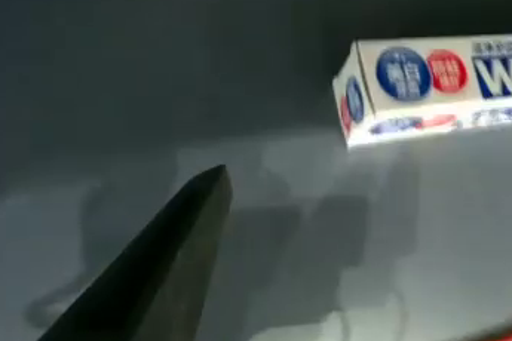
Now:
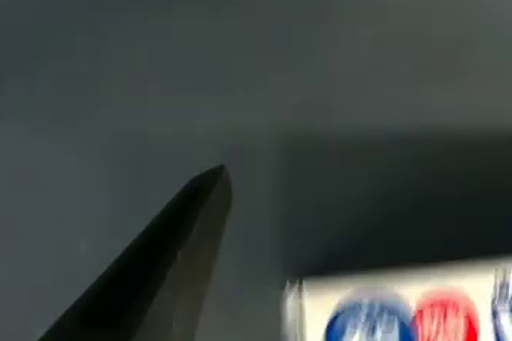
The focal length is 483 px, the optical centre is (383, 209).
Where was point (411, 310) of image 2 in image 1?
[424, 59]
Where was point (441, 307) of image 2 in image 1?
[442, 58]
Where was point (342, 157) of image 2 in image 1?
[355, 7]
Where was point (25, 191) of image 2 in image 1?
[146, 28]
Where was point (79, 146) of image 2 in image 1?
out of view
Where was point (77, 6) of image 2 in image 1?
out of view
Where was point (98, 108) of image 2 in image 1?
out of view
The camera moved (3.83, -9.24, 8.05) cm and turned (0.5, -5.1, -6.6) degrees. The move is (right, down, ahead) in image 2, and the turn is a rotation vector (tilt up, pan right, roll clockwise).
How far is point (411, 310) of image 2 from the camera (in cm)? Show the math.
Same point in image 1: (424, 59)
Lens distortion: small
Without the rotation = (424, 59) rotated by (-0.5, 5.1, 6.6) degrees = (485, 70)
Shift in y = 70 − 310 = -240 px
Pixels from centre = 70 − 209 = -139 px
Depth = (focal length × move down − pixels from centre × move ahead) ÷ shift = (483 × (-9.24) − (-139) × 8.05) ÷ (-240) = (-4462.92 − (-1118.95)) ÷ (-240) = -3343.97 ÷ (-240) = 13.9 cm
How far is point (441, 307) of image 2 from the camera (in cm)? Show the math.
Same point in image 1: (442, 58)
Lens distortion: small
Without the rotation = (442, 58) rotated by (-0.5, 5.1, 6.6) degrees = (503, 71)
Shift in y = 71 − 307 = -236 px
Pixels from centre = 71 − 209 = -138 px
Depth = (focal length × move down − pixels from centre × move ahead) ÷ shift = (483 × (-9.24) − (-138) × 8.05) ÷ (-236) = (-4462.92 − (-1110.9)) ÷ (-236) = -3352.02 ÷ (-236) = 14.2 cm
